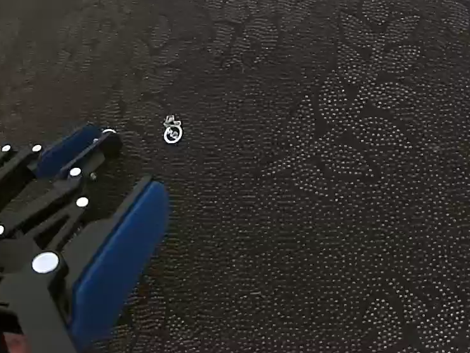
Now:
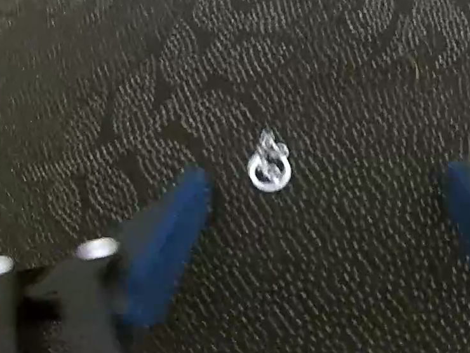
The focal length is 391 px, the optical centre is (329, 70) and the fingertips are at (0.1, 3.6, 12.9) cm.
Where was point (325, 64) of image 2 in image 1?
[196, 74]
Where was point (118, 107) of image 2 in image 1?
[103, 121]
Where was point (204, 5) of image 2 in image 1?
[136, 55]
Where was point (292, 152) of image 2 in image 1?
[182, 123]
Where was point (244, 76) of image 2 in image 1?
[159, 89]
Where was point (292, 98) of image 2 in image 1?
[181, 96]
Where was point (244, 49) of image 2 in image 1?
[158, 76]
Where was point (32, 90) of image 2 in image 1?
[55, 125]
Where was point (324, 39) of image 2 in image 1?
[196, 60]
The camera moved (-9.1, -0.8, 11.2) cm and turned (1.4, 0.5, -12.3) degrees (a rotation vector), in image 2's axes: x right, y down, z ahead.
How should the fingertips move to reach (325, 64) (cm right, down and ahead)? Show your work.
Match in image 1: (196, 74)
Lens distortion: small
Without the rotation = (196, 74) rotated by (-1.4, -0.5, 12.3) degrees = (193, 55)
Disparity in x = 193 − 325 = -132 px
Pixels from centre = 193 − 329 = -136 px
Depth = (focal length × move right − pixels from centre × move ahead) ÷ disparity = (391 × (-9.1) − (-136) × 11.2) ÷ (-132) = (-3558.1 − (-1523.2)) ÷ (-132) = -2034.9 ÷ (-132) = 15.4 cm
Right of the camera = (x − centre x) × depth ÷ focal length = (325 − 329) × 15.4 ÷ 391 = -0.2 cm
Down from the camera = (y − centre y) × depth ÷ focal length = (64 − 70) × 15.4 ÷ 391 = -0.2 cm
From the fingertips = (right, down, depth) − fingertips = (-0.2, -0.2, 15.4) − (0.1, 3.6, 12.9) = (-0.3, -3.8, 2.5) cm
Between the fingers? no
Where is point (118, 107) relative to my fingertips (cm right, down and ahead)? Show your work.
Match in image 1: (103, 121)
Lens distortion: too large to triangulate
Depth by eye ≈ 13.6 cm
Right of the camera ≈ -8.2 cm
Down from the camera ≈ 1.5 cm
From the fingertips = (right, down, depth) − fingertips = (-8.2, 1.5, 13.6) − (0.1, 3.6, 12.9) = (-8.3, -2.1, 0.7) cm
Between the fingers? no
